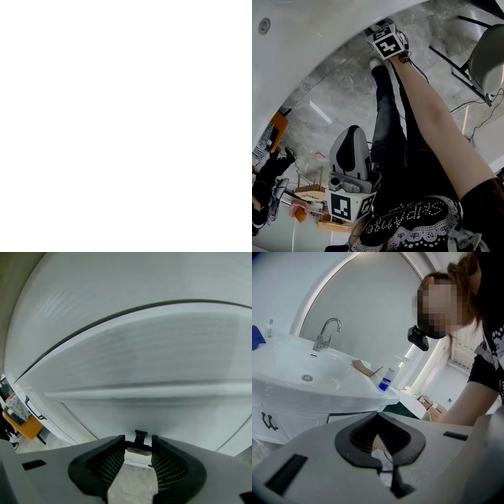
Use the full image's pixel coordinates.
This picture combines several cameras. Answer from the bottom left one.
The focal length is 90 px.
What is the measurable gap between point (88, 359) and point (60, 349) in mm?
34

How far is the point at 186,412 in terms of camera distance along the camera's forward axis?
0.244 feet

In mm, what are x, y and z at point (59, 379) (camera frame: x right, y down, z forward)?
(-85, 0, 108)

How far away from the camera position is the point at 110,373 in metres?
0.075

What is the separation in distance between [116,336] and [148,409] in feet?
0.235

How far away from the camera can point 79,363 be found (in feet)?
0.263

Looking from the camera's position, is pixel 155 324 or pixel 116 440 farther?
pixel 116 440

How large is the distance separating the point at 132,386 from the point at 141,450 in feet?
0.264

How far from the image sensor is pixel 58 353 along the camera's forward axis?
0.269ft

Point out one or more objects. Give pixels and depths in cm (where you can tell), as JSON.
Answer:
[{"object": "small dark handle", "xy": [140, 436]}, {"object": "white drawer", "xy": [176, 365], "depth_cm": 5.2}]

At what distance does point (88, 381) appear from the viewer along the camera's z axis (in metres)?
0.091

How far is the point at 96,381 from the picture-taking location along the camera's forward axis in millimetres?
87

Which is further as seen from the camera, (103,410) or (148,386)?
(103,410)

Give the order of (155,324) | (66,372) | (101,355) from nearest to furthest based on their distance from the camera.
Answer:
(155,324) < (101,355) < (66,372)

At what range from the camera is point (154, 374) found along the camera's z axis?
0.203 ft

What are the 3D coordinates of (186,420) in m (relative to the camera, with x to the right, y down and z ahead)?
(0.064, 0.045, 0.079)

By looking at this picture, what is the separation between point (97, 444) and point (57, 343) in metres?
0.103

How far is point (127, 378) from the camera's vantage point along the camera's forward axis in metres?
0.072
